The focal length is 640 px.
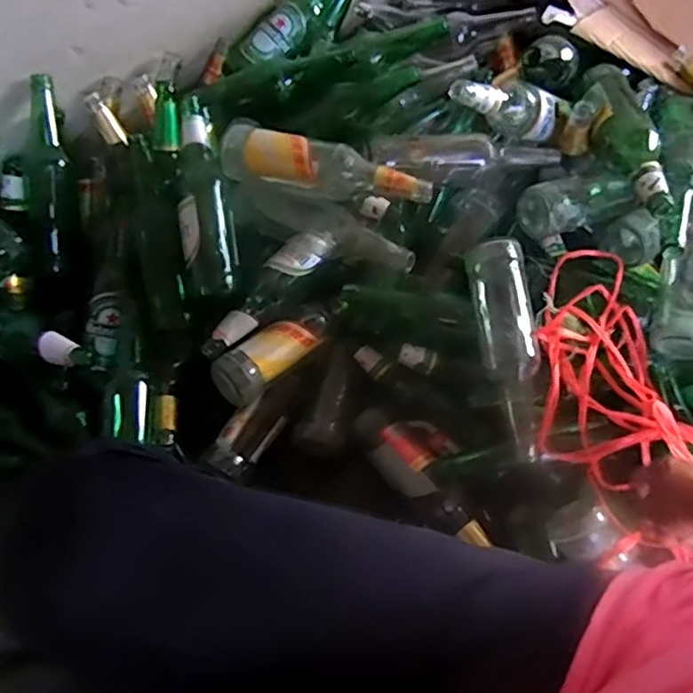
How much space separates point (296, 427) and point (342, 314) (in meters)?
0.16

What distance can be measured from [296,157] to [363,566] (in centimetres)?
52.2

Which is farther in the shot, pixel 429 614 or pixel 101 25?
pixel 101 25

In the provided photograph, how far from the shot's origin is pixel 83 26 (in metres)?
0.82

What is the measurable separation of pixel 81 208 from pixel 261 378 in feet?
1.22

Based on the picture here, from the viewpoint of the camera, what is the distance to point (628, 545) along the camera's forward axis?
2.331 feet

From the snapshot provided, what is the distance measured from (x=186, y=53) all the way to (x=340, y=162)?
1.103 feet

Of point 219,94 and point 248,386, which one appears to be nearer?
point 248,386

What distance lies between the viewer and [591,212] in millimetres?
856

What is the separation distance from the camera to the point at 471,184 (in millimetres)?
865

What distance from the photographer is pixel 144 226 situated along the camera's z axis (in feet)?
2.73

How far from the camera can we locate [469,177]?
2.822 feet

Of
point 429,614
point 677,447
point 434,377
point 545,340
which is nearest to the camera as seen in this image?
point 429,614

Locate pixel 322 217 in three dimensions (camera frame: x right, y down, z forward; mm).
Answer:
(-31, -162, 806)

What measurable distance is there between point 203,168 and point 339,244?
0.20m

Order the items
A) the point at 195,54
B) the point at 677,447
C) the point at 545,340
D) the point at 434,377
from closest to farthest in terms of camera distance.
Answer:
1. the point at 677,447
2. the point at 545,340
3. the point at 434,377
4. the point at 195,54

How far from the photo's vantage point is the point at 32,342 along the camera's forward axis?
826mm

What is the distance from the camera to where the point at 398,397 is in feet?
2.78

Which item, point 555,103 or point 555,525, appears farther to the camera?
point 555,103

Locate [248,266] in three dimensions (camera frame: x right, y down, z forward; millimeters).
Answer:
(-132, -108, 865)

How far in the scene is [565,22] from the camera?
88.5 centimetres

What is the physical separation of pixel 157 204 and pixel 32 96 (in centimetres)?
22.4

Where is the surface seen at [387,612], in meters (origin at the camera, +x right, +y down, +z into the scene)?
(0.025, 0.158, 0.382)
